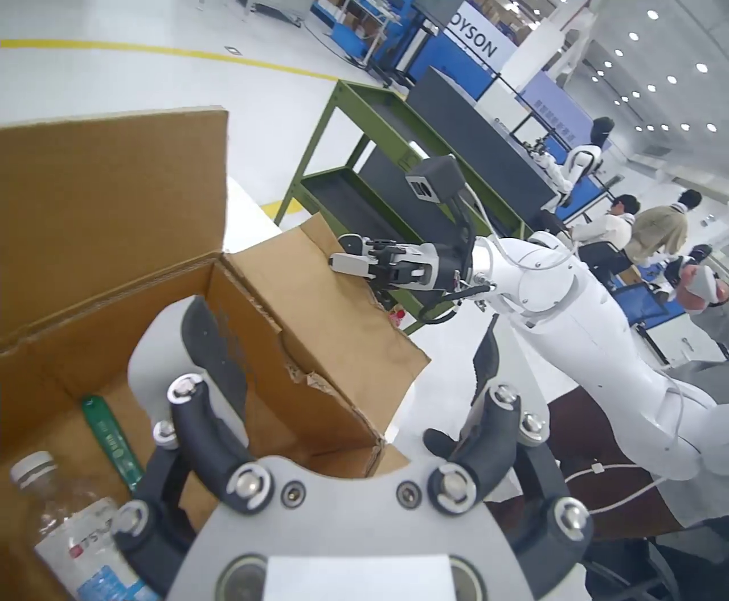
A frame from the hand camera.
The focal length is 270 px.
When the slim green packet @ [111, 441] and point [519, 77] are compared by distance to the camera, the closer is the slim green packet @ [111, 441].
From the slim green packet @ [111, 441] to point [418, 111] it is 4.4 ft.
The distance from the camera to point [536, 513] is 0.2 ft.
